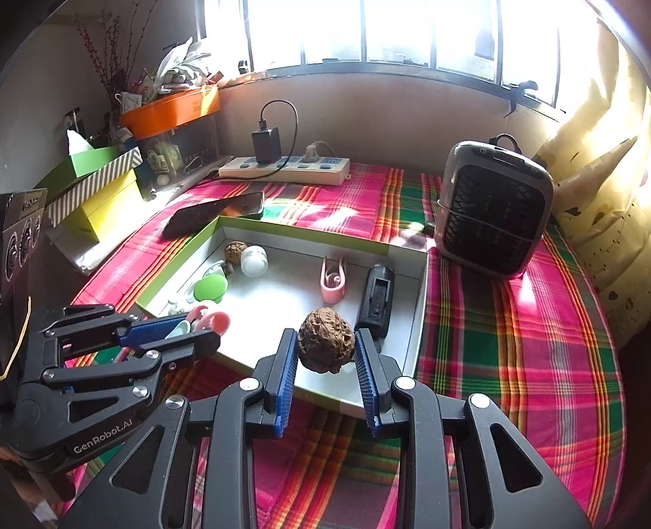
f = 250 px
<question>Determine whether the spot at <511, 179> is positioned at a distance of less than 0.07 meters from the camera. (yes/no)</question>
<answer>No</answer>
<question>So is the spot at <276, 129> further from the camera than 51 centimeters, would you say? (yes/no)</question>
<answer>No</answer>
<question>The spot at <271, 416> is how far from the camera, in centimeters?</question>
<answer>6.8 centimeters</answer>
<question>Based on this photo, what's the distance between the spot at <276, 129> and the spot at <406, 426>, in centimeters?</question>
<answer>48.3 centimeters</answer>
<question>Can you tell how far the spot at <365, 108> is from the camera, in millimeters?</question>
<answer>431 millimeters</answer>
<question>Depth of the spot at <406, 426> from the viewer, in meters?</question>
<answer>0.064 meters</answer>
